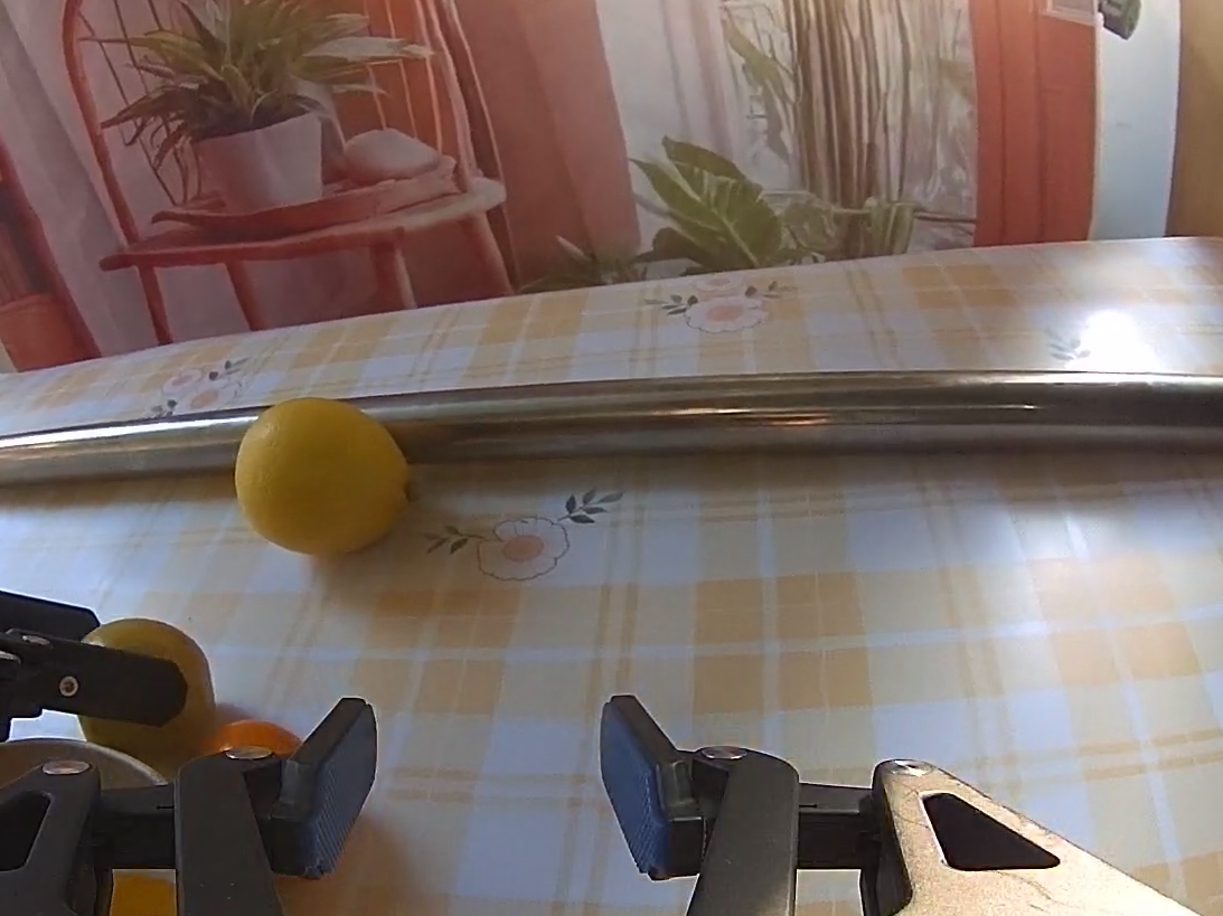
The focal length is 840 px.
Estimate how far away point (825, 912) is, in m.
0.160
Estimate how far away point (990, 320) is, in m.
0.313
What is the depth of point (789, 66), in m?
0.522
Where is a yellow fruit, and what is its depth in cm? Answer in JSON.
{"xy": [317, 471], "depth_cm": 27.0}
